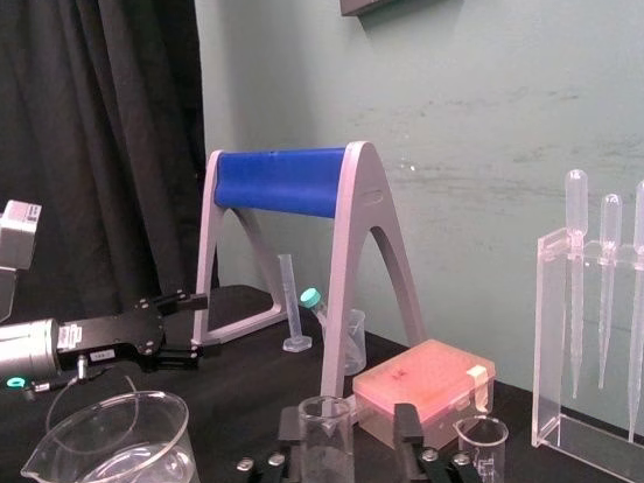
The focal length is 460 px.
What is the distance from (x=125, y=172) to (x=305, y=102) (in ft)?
1.445

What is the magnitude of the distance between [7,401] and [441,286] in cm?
71.5

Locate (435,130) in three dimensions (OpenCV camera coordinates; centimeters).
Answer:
(19.8, -19.4, 81.0)

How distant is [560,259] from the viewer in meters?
0.367

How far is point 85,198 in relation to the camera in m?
1.108

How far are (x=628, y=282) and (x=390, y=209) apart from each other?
14.12 inches

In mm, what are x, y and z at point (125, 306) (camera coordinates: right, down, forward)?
(-474, 156, 1097)

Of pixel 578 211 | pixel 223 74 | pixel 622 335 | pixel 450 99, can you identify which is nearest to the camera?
pixel 578 211

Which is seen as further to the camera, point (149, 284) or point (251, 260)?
point (251, 260)

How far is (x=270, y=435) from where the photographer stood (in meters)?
0.454

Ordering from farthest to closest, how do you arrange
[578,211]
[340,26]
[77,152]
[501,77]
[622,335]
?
[77,152] → [340,26] → [501,77] → [622,335] → [578,211]

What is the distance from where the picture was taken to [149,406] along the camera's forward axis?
325 mm

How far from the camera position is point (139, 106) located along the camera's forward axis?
0.932 metres

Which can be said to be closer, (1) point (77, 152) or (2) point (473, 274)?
(2) point (473, 274)

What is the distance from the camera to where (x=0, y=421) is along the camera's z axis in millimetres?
534

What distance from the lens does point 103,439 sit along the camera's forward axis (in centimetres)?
31.7

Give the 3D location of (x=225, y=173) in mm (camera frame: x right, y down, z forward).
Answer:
(-129, -91, 620)

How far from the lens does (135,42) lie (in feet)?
3.030

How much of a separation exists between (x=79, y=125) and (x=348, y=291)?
0.922 metres

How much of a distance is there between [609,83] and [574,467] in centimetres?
47.2

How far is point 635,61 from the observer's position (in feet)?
1.844

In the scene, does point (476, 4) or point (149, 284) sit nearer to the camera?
point (476, 4)

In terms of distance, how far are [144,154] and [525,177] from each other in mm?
724
